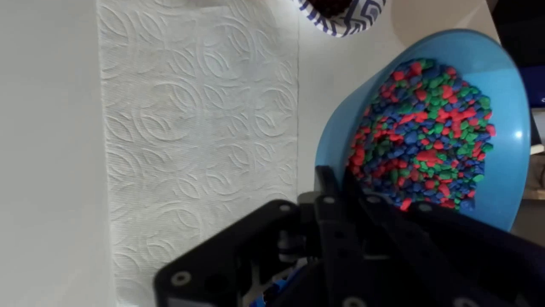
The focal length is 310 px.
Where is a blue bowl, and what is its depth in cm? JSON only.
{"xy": [464, 49], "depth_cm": 19.5}
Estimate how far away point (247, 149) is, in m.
0.299
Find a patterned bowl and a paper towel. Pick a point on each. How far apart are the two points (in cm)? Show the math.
Patterned bowl: pixel (354, 20), depth ≈ 32.8 cm
Paper towel: pixel (199, 56), depth ≈ 26.4 cm
Offset in the image plane ≈ 15.8 cm
Depth offset = 32.8 - 26.4 = 6.4 cm
Distance = √(offset in the image plane² + depth offset²) = √(15.8² + 6.4²) = 17.0 cm
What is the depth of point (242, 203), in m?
0.301
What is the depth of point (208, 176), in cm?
27.9
